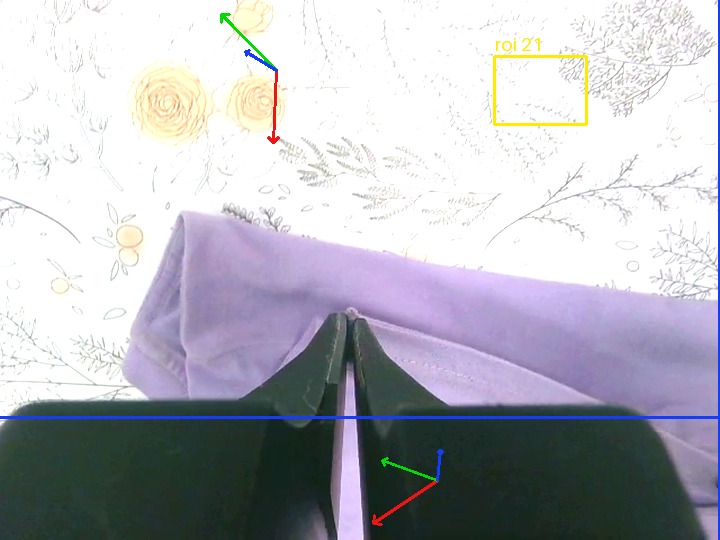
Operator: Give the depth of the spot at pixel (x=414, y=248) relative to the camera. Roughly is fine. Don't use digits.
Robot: twenty-two centimetres
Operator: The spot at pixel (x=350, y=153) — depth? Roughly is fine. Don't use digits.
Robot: twenty-one centimetres
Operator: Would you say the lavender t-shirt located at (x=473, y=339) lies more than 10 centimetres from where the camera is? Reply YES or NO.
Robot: YES
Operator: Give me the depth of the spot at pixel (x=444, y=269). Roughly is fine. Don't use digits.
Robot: twenty-one centimetres
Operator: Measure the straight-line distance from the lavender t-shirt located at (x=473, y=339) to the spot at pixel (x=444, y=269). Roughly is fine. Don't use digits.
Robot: four centimetres
